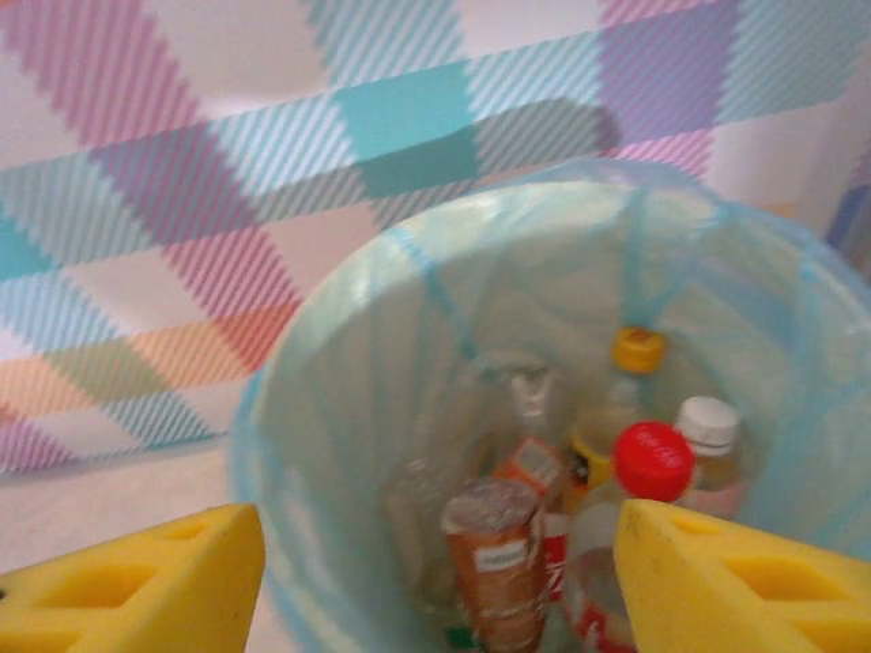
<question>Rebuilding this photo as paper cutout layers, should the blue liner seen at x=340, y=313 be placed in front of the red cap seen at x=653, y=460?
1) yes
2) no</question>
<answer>2)</answer>
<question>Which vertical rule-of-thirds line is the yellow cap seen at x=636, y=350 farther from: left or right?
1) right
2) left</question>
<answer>2)</answer>
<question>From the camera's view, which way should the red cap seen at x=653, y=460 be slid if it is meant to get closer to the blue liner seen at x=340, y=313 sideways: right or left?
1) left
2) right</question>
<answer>1)</answer>
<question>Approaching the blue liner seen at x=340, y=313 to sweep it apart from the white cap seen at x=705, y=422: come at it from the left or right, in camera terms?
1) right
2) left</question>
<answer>1)</answer>
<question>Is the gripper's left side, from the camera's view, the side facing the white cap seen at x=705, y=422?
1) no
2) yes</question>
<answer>1)</answer>
